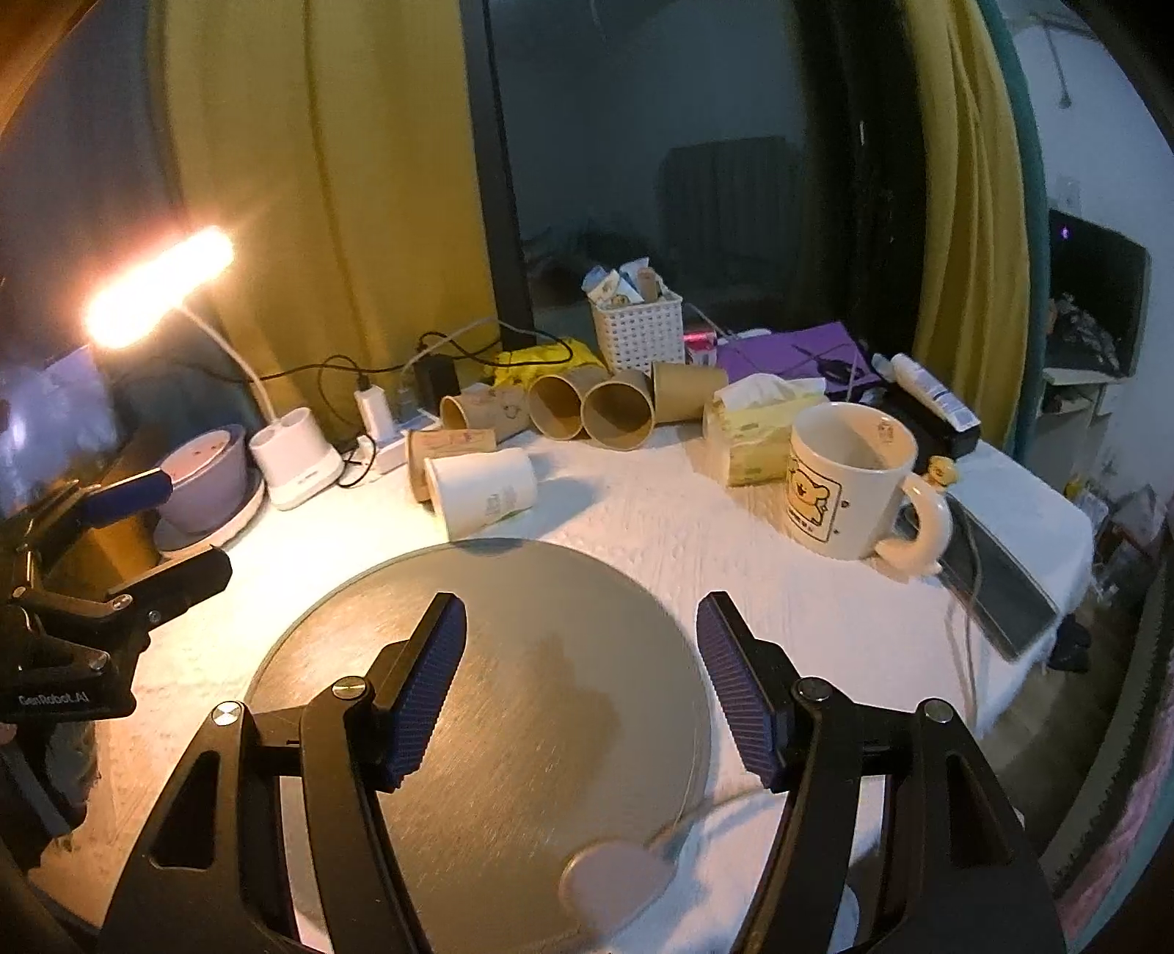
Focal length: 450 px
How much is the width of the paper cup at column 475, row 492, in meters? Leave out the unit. 0.058
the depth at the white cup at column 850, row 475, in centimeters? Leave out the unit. 25.2
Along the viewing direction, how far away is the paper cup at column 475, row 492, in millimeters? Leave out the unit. 345
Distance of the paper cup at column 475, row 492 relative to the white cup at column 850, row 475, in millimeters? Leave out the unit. 271
